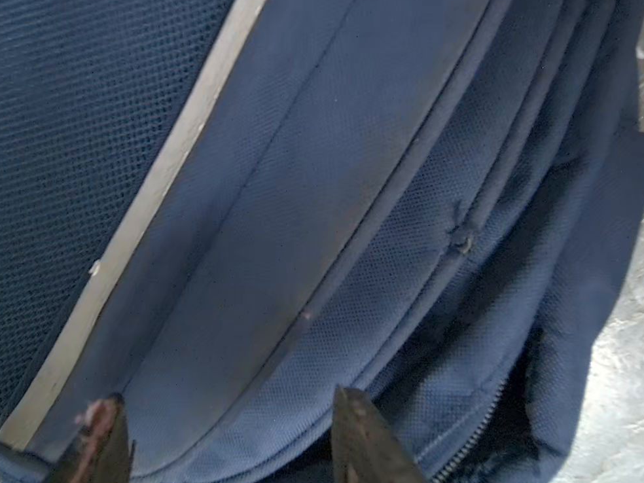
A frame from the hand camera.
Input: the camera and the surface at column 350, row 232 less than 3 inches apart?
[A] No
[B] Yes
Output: A
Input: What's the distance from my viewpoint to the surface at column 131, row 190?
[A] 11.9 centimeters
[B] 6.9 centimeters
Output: A
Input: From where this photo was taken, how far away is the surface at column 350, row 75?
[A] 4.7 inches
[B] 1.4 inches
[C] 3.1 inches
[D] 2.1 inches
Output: A
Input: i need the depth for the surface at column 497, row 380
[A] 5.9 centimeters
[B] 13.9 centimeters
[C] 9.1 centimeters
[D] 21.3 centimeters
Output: B
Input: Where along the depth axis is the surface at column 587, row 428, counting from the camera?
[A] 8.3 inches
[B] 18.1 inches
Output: A
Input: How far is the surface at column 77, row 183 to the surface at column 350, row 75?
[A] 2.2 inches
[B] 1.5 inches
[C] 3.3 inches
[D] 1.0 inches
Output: C
